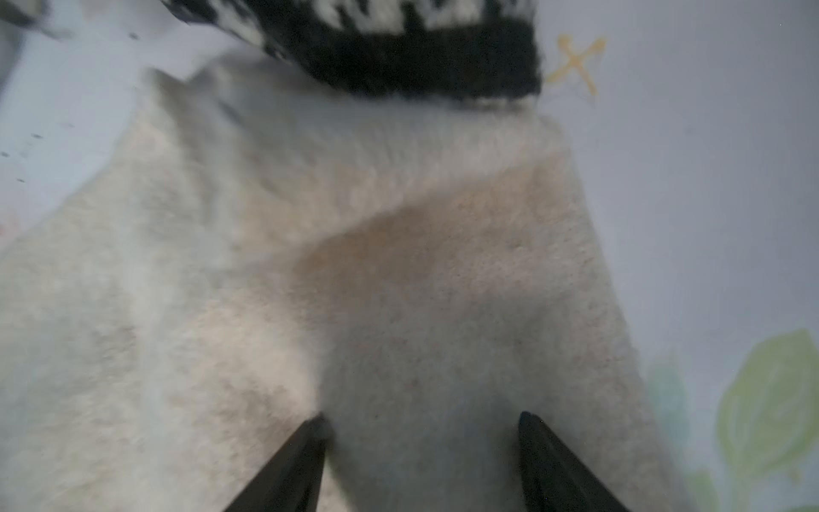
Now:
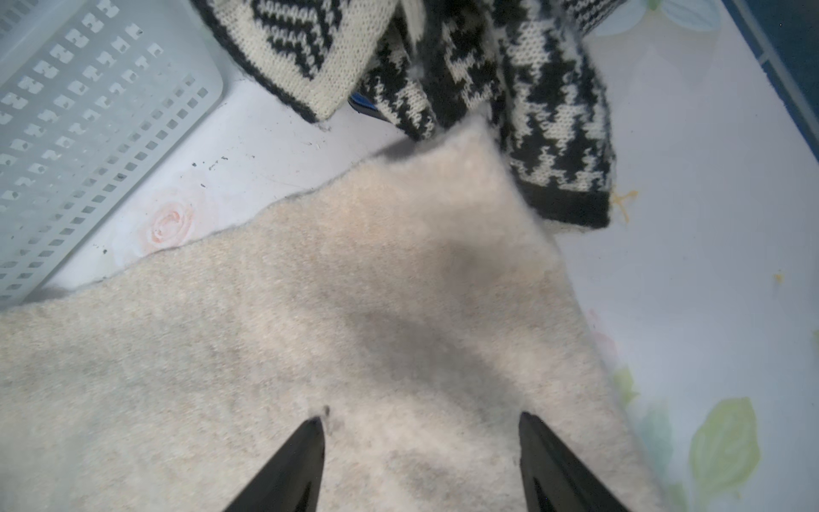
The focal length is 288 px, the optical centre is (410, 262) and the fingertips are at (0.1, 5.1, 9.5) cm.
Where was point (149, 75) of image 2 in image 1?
out of view
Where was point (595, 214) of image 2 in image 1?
[508, 67]
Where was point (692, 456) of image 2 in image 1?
[720, 429]
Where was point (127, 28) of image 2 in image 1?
out of view
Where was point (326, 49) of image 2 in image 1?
out of view
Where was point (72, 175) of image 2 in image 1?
out of view
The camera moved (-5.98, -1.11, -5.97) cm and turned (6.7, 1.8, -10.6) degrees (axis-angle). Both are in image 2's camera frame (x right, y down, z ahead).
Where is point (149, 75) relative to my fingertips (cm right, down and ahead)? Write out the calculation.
Match in image 1: out of view, so can't triangulate
Estimated depth ≈ 18.0 cm
Right of the camera ≈ -16.4 cm
Down from the camera ≈ -10.9 cm
From the fingertips = (right, down, depth) − fingertips = (-16.4, -10.9, 18.0) − (0.1, 5.1, 9.5) = (-16.5, -16.0, 8.5) cm
Between the fingers? no
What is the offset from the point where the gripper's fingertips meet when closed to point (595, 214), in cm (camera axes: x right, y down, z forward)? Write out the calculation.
Match in image 1: (508, 67)
Lens distortion: small
Without the rotation = (508, 67) rotated by (-6.7, -1.8, 10.6) degrees = (521, 133)
Parallax in y = 133 − 214 = -81 px
Pixels from centre = 133 − 262 = -129 px
Depth = (focal length × move down − pixels from centre × move ahead) ÷ parallax = (288 × (-1.11) − (-129) × (-5.97)) ÷ (-81) = (-319.68 − 770.13) ÷ (-81) = -1089.81 ÷ (-81) = 13.5 cm
Right of the camera ≈ 8.7 cm
Down from the camera ≈ -2.1 cm
From the fingertips = (right, down, depth) − fingertips = (8.7, -2.1, 13.5) − (0.1, 5.1, 9.5) = (8.6, -7.2, 4.0) cm
Between the fingers? no
